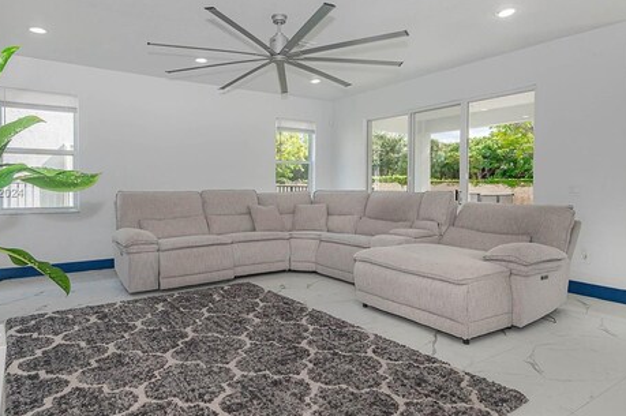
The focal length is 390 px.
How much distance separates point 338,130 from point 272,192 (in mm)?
1986

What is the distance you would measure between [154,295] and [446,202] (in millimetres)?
3268

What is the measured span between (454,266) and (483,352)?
1.94ft

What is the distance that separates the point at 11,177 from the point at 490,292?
298 cm

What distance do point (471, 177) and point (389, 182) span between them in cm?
148

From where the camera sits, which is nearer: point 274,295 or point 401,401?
point 401,401

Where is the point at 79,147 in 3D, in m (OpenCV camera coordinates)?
(-2.99, -0.77, 4.82)

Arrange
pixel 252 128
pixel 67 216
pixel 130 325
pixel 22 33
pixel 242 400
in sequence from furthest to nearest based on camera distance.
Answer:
pixel 252 128 > pixel 67 216 > pixel 22 33 > pixel 130 325 > pixel 242 400

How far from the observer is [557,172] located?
177 inches

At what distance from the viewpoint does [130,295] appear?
3.91 meters

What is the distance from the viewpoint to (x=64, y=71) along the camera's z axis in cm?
467

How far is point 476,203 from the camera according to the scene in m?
4.26

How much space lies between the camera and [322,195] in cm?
598

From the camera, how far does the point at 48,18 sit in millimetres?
3403

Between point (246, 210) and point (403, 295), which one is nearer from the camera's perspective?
point (403, 295)

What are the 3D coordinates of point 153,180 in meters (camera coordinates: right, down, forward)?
(-2.28, -0.39, 5.46)

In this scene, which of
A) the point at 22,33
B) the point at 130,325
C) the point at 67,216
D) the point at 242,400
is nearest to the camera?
the point at 242,400

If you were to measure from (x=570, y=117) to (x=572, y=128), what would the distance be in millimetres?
117

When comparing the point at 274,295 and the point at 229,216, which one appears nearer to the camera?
the point at 274,295

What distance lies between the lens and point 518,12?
3.63 metres

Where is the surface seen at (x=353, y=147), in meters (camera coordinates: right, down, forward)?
(0.69, -1.06, 6.99)

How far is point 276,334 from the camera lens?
294 cm

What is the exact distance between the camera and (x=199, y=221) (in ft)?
16.3
